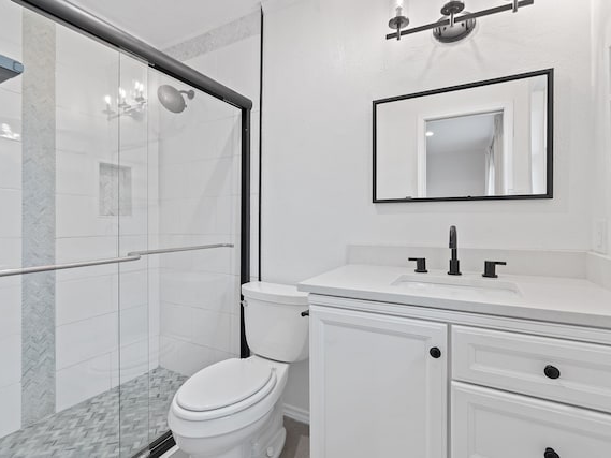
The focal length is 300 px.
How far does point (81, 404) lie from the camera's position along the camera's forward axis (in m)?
1.58

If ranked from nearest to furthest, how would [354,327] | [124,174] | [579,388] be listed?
[579,388], [354,327], [124,174]

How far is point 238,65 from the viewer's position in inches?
76.6

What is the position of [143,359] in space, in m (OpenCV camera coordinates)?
(-0.98, 0.79, 1.83)

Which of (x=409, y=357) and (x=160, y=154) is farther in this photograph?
(x=160, y=154)

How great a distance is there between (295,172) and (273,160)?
0.59 feet

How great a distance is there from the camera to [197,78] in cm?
155

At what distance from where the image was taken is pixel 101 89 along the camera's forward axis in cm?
168

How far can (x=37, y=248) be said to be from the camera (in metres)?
1.46

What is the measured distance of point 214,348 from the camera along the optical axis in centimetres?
197

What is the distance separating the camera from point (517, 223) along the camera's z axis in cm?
127

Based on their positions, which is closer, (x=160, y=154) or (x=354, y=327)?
(x=354, y=327)

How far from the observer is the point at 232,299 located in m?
1.95

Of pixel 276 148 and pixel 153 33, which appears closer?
pixel 276 148

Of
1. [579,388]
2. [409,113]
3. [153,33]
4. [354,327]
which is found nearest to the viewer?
[579,388]

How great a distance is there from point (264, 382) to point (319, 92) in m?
1.49

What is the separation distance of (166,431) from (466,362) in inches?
59.1

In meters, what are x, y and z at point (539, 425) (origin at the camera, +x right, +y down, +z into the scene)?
(0.60, 0.51, 0.79)

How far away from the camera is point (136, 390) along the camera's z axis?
1687mm

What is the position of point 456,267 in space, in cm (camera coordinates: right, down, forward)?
(62, 16, 124)

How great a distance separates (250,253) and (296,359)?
697mm

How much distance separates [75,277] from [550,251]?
7.58 feet

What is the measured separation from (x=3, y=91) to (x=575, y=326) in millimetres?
2259
